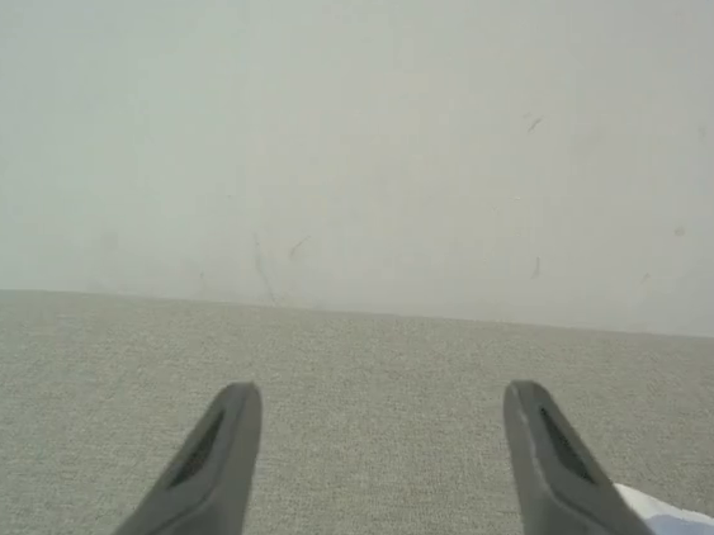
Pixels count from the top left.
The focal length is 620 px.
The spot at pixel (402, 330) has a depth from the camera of 419 millimetres.
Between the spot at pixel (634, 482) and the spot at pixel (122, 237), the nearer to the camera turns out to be the spot at pixel (634, 482).
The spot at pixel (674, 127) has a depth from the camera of 521 millimetres.
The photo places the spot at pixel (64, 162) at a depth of 588 millimetres.
